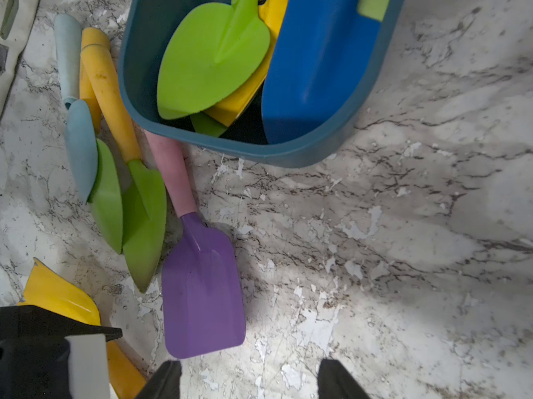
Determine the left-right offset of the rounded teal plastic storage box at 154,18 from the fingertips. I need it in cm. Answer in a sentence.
Lining my fingers up with the rounded teal plastic storage box at 154,18 takes a sideways move of 6.4 cm to the left.

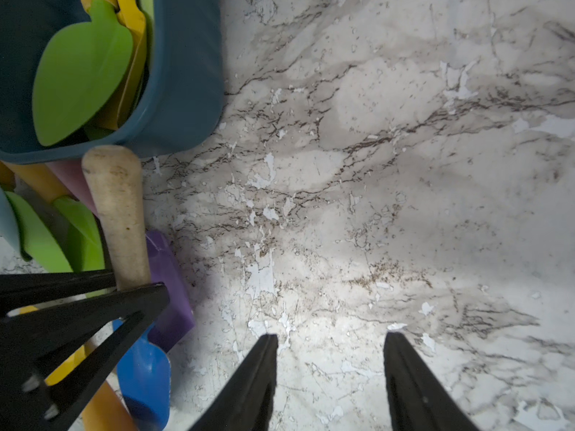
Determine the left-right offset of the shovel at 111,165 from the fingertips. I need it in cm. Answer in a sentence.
Lining my fingers up with the shovel at 111,165 takes a sideways move of 9.1 cm to the left.

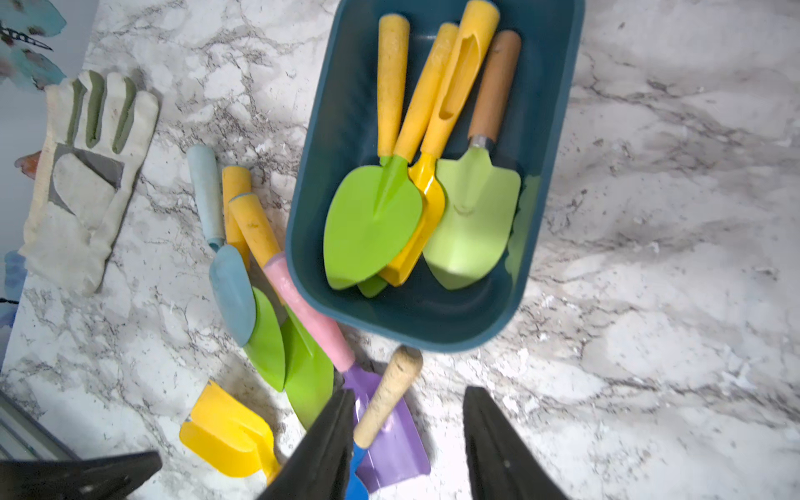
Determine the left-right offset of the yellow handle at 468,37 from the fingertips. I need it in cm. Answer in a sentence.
Lining my fingers up with the yellow handle at 468,37 takes a sideways move of 4.5 cm to the right.

